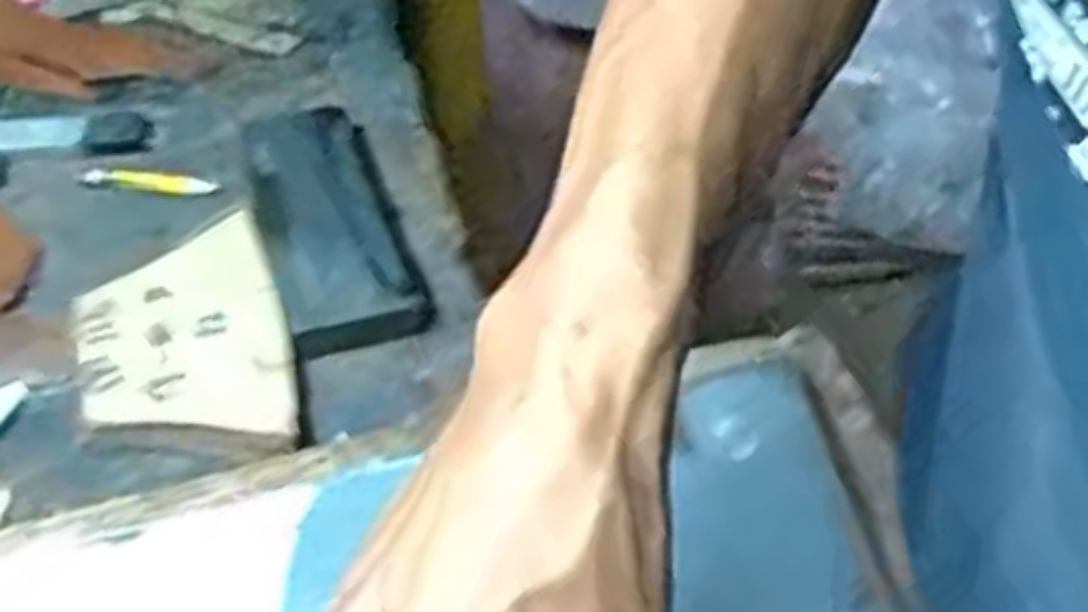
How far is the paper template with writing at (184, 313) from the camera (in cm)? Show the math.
Endpoints: (242, 208), (242, 441)
Physical size ≈ 8.9 cm
Apparent size = 441 − 208 = 233 px
Focal length ≈ 1410 px
Depth = focal length × physical size / apparent size = 1410 × 8.9 / 233 = 53.9 cm
